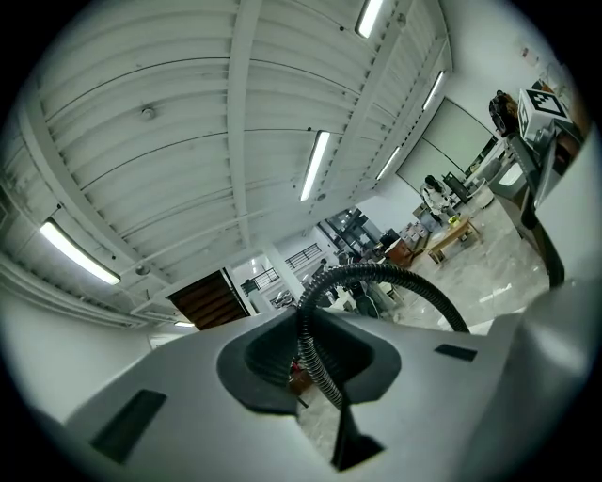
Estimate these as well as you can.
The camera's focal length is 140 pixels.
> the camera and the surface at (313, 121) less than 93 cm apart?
No.
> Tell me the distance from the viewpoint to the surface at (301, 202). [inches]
Approximately 121.1 in.
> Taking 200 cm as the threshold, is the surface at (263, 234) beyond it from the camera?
Yes.
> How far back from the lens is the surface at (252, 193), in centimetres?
Approximately 202.1 cm.
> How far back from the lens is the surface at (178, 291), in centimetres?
Approximately 231.1 cm.
